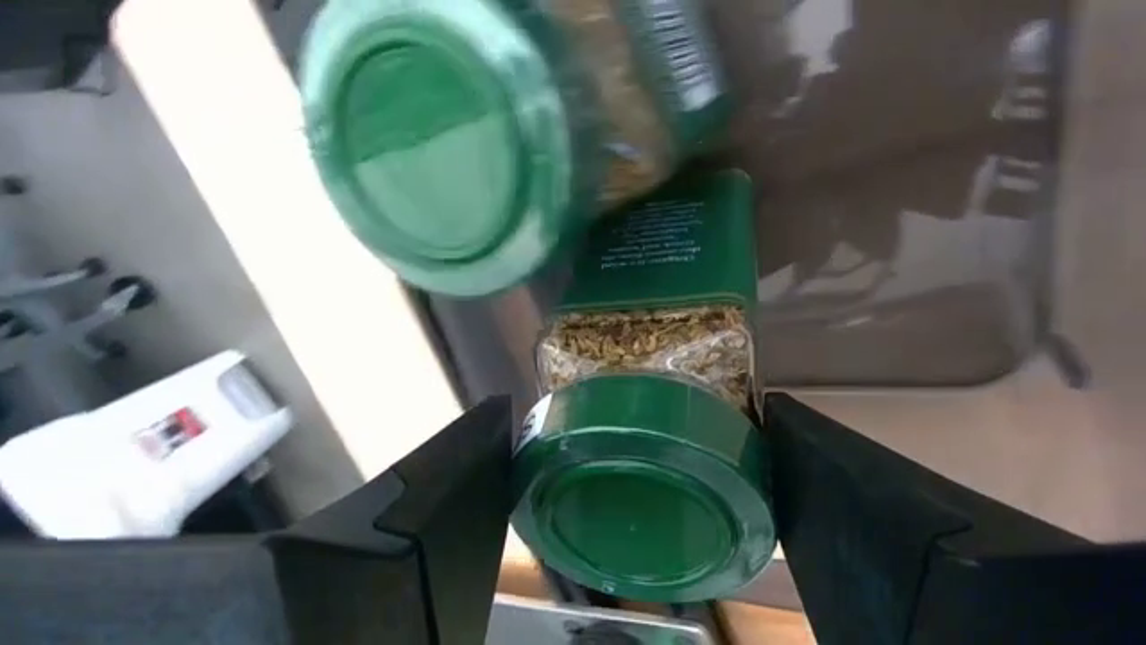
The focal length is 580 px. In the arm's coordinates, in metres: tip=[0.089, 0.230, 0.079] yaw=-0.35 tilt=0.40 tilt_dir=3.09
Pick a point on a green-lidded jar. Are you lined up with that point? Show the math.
Green-lidded jar: pixel (645, 468)
Where the gripper would land: (631, 429)
Error right in the image ≈ 0.009 m
Error up in the image ≈ 0.011 m (as if seen from straight overhead; perspective puts the point's pixel below the landing spot)
Image right, in the arm's axes = (cos(yaw), sin(yaw)) = (cos(-0.35), sin(-0.35)) = (0.939, -0.343)
Image up, in the arm's axes = (-sin(yaw), cos(yaw)) = (0.343, 0.939)
Move = error right × image right + error up × image up = 0.009 × (0.939, -0.343) + 0.011 × (0.343, 0.939) = (0.012, 0.007) m
New position = tip + move = (0.089, 0.230) + (0.012, 0.007) = (0.101, 0.237) m
Length of the move = √(0.012² + 0.007²) = 0.014 m
Lined up (within 0.02 m)? 0.014 < 0.02, so yes
